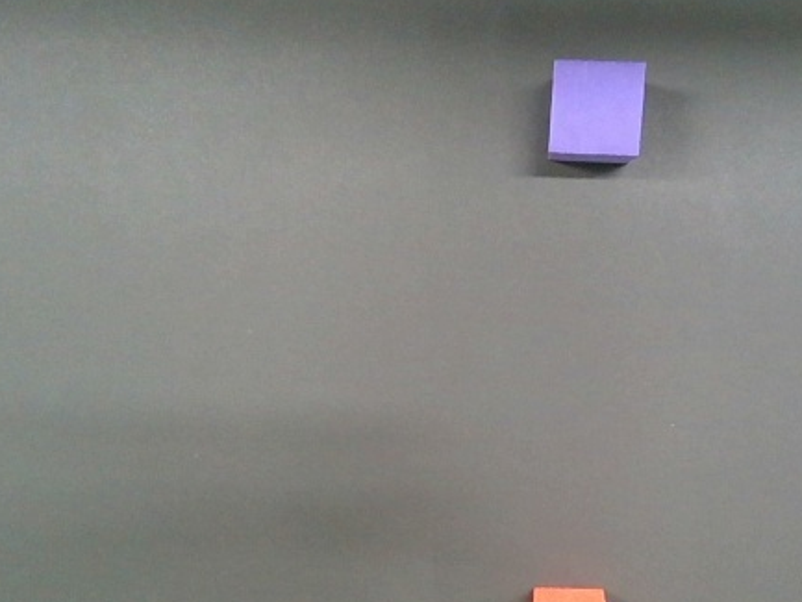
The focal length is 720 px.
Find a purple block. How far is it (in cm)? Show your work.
Position in the image: (597, 108)
Edges: (593, 162), (600, 62)
Size in the image = √((600 - 593)² + (162 - 62)²) = 100 px
Actual size ≈ 6.4 cm
Distance from the camera = focal length × actual size / size in the image = 720 × 6.4 / 100 = 46.1 cm
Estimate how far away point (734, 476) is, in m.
0.589
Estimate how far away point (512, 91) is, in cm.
53.6
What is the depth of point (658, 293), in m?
0.561
